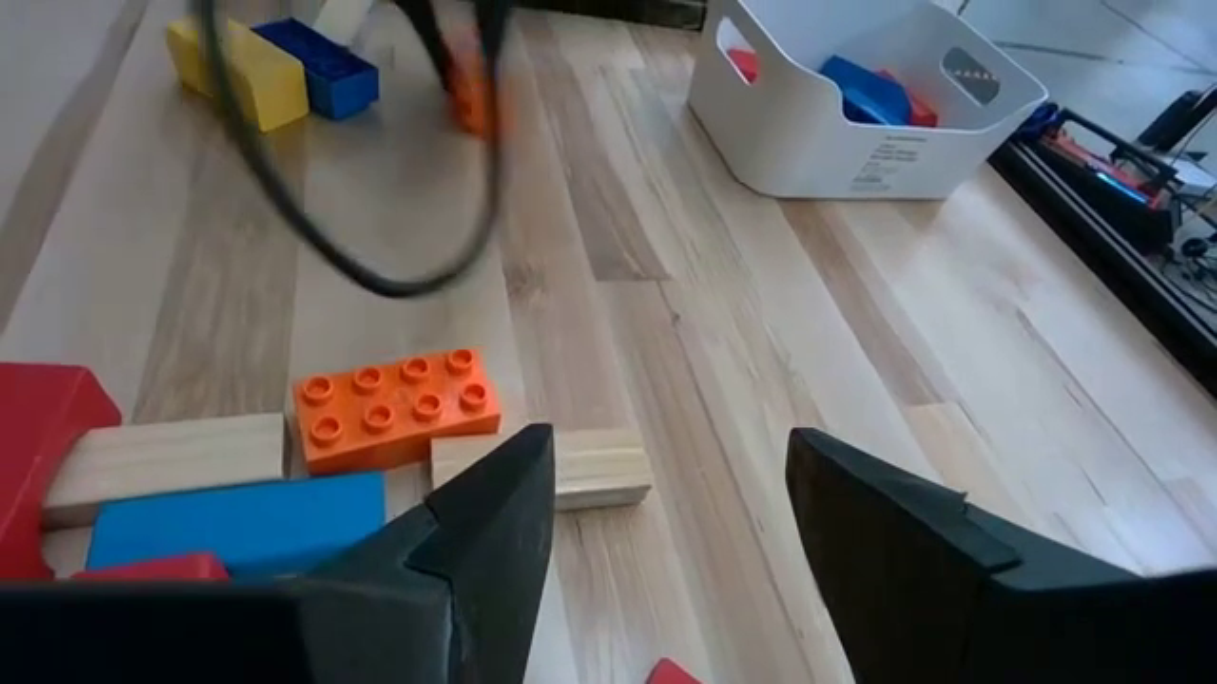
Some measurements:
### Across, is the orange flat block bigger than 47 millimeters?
no

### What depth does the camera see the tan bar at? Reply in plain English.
The tan bar is at a depth of 219 millimeters.

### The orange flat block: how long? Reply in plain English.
A ruler laid along the orange flat block would read about 63 millimeters.

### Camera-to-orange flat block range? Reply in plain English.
The z-distance from the camera to the orange flat block is 209 millimeters.

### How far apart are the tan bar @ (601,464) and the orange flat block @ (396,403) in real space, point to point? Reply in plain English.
As the crow flies, the tan bar to the orange flat block is 73 millimeters.

